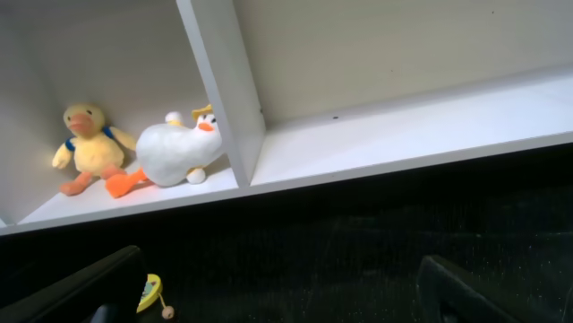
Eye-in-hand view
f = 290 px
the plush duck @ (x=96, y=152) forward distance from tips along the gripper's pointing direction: 300mm
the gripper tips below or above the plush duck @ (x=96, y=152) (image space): Below
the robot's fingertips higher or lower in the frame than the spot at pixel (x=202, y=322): Higher
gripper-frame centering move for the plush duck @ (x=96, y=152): Left 278mm; down 110mm
